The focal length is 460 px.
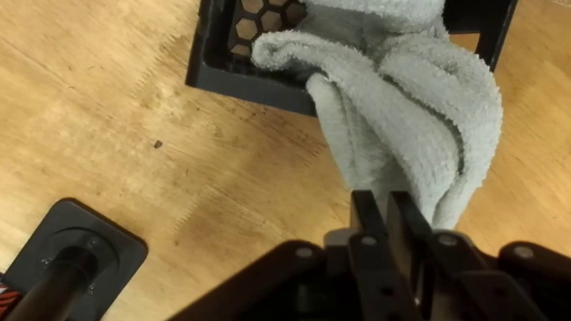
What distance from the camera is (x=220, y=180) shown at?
34.6 cm

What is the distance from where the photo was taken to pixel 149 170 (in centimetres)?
33.9

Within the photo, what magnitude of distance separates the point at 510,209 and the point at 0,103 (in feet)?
1.293

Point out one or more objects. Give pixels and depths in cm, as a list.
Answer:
- square black plate [114, 253]: 34.1 cm

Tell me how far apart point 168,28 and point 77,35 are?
0.060 meters

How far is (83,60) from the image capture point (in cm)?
31.5

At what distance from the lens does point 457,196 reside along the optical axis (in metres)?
0.170

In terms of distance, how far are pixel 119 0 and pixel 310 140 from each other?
0.162 m

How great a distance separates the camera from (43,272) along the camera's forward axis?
33.7cm

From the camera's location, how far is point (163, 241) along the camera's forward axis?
13.95 inches

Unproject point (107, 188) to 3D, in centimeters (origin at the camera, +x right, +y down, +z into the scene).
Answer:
(-13.0, 2.0, 34.0)

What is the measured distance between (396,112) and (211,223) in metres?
0.222

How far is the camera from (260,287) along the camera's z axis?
105 millimetres

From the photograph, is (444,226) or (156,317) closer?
(444,226)

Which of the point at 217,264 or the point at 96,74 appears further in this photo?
the point at 217,264

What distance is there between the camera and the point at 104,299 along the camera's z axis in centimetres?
35.2

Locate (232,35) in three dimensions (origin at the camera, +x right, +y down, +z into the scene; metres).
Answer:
(-0.036, -0.087, 0.316)

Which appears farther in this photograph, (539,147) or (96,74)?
(539,147)
